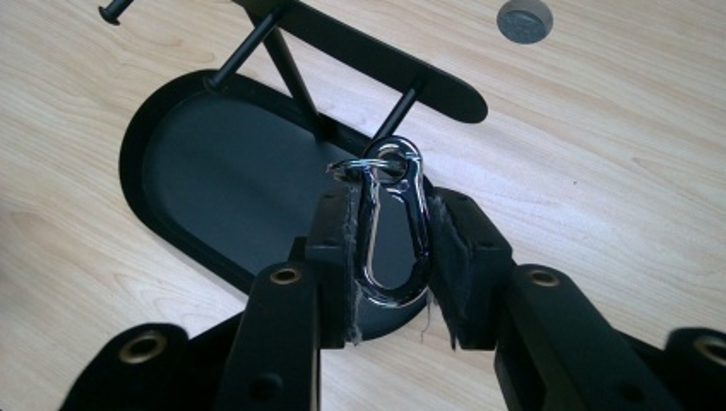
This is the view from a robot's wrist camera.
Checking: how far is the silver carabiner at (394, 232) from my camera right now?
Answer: About 12.2 in.
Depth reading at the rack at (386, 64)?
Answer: About 5.2 in.
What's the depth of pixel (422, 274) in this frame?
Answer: About 3.7 in.
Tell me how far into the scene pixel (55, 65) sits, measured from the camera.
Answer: About 15.2 in.
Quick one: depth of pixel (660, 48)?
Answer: About 12.6 in.
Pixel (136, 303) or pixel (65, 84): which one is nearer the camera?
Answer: Pixel (136, 303).
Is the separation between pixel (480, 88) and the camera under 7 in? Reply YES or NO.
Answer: NO.
